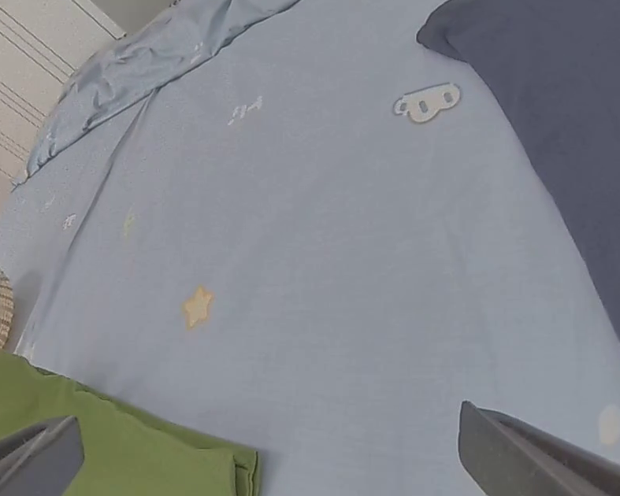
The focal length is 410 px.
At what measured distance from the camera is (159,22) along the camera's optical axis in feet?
2.903

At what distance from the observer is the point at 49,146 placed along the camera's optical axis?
3.216ft

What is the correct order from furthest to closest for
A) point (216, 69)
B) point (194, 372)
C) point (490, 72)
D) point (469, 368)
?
1. point (216, 69)
2. point (194, 372)
3. point (490, 72)
4. point (469, 368)

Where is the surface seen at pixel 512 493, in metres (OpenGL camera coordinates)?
(0.040, -0.047, -0.069)

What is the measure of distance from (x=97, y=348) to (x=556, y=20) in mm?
492

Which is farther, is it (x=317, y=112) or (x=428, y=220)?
(x=317, y=112)

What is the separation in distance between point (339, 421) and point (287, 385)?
4.3cm

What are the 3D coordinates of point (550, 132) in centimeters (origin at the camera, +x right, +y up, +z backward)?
(14.1, 6.4, -21.7)

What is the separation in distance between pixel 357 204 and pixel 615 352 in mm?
180

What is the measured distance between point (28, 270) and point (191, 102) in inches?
17.07

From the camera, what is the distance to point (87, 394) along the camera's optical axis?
0.307 m

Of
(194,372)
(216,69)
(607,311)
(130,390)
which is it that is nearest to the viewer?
(607,311)

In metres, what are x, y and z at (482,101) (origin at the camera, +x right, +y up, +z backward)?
(0.120, 0.098, -0.263)

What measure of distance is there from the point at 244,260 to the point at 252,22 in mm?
440

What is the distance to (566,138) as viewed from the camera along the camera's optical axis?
8.24 inches

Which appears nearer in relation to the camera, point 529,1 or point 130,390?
point 529,1

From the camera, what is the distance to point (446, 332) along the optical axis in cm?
20.6

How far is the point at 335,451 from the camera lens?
20.5 cm

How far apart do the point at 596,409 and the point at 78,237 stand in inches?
24.70

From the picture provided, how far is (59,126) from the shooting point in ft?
3.084

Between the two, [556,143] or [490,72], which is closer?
[556,143]

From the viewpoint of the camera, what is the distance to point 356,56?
375mm

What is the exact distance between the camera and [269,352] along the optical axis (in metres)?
0.263
